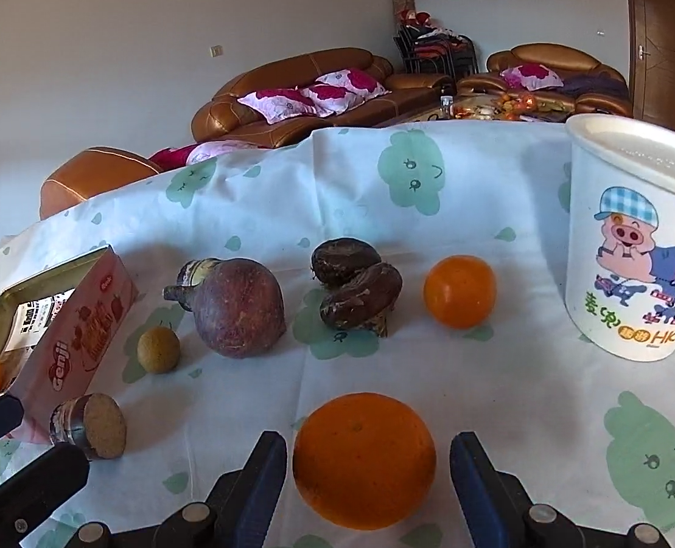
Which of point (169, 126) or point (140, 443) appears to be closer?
point (140, 443)

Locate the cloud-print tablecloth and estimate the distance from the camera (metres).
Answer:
[636, 412], 0.114 metres

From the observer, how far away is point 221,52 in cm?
245.8

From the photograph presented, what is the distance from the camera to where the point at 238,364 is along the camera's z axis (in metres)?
0.19

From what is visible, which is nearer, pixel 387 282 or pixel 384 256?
pixel 387 282

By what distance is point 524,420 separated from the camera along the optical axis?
0.13 m

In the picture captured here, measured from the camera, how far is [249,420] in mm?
156

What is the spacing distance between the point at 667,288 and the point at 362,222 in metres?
0.19

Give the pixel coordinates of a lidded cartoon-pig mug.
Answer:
(660,241)

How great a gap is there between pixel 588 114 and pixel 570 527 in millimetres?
178

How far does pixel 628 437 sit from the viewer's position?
10.6cm

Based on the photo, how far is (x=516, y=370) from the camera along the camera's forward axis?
14.8 centimetres

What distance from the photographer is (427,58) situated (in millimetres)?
3366

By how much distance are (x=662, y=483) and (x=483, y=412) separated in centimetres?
8.5

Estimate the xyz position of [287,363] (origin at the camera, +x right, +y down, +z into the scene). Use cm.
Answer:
(-2.5, 4.4, 18.0)

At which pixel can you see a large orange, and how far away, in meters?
[365, 460], 0.097 meters

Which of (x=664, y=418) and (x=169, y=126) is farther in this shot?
(x=169, y=126)

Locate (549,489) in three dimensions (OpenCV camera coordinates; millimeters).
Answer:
(76, 74, 101)

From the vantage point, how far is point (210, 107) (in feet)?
7.79

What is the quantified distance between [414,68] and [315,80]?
1409 mm

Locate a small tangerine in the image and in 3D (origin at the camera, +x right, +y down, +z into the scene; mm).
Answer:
(459, 291), at (55, 7, 164)
